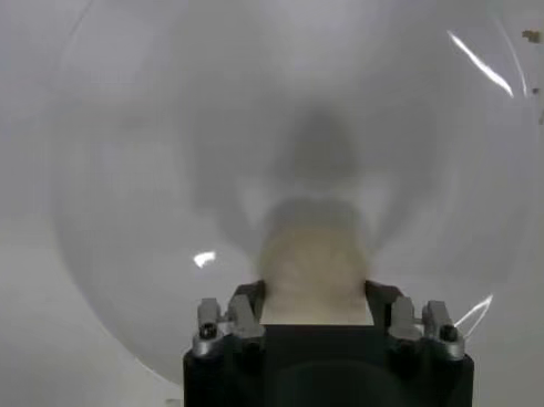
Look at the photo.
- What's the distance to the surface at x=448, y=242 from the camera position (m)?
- Roughly 0.253m.
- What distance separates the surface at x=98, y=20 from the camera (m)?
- That's 0.218m.
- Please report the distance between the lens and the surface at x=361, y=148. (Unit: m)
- The camera is 0.246m from the surface at x=361, y=148.
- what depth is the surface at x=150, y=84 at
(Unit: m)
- Around 0.232m.
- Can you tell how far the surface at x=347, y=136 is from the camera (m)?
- 0.245m, roughly.
